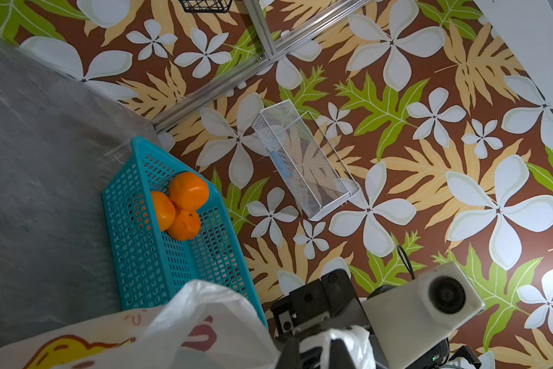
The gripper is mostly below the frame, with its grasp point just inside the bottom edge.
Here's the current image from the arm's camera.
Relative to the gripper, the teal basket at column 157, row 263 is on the left.
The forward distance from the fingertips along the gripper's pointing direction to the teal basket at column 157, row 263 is 9 in.
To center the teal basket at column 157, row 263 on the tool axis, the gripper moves 8 in left and 6 in down.
